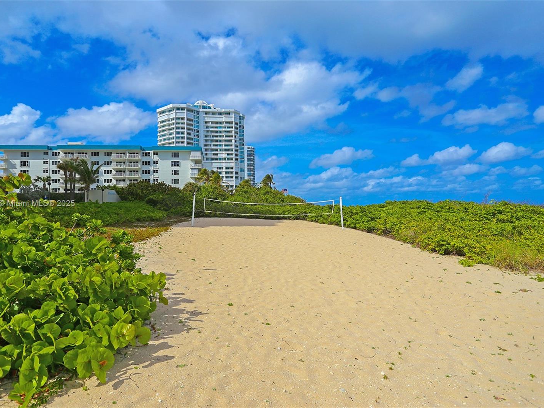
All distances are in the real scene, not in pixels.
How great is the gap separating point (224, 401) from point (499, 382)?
2410 millimetres

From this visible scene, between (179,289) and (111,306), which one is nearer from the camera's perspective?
(111,306)

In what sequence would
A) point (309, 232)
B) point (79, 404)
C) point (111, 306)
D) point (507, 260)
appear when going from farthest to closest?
point (309, 232)
point (507, 260)
point (111, 306)
point (79, 404)

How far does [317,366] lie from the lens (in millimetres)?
2989

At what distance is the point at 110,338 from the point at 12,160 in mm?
70089

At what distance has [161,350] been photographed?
9.91 ft

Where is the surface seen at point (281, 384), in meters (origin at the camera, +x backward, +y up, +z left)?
(-2.67, -1.46, -0.08)

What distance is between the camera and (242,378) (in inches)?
106

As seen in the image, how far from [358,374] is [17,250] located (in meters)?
3.18

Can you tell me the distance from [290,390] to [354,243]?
27.6ft

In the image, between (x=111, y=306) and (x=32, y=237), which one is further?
(x=32, y=237)

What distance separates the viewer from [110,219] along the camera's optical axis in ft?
40.5

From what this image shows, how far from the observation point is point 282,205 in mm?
22484

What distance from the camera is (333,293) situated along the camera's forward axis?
5.38m

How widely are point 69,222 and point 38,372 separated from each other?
5.46 meters

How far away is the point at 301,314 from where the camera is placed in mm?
4339

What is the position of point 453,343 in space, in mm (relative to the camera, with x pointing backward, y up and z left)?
(-3726, -1538, -1998)

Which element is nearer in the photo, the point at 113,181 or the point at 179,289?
the point at 179,289

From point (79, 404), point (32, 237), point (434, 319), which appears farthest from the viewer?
point (434, 319)

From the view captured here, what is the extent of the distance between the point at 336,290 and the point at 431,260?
4076 millimetres

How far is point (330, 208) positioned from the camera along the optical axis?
18888 millimetres

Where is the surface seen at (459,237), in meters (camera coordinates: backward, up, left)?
(-9.63, -0.97, -5.33)

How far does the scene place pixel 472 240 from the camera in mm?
9281
